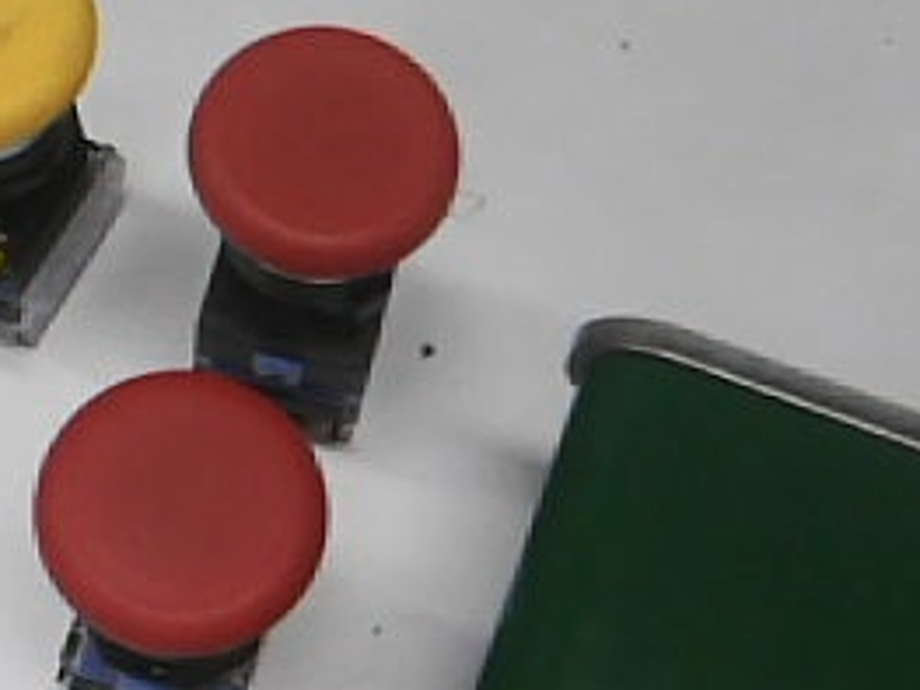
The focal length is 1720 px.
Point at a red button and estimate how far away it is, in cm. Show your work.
Position in the image: (323, 148)
Edges: (190, 154), (456, 154)
Span in the image = 456 - 190 = 266 px
Actual span ≈ 3.7 cm
Depth = focal length × actual span / span in the image = 1720 × 3.7 / 266 = 23.9 cm
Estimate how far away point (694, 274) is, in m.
0.319
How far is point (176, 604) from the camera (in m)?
0.219
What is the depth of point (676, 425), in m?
0.236
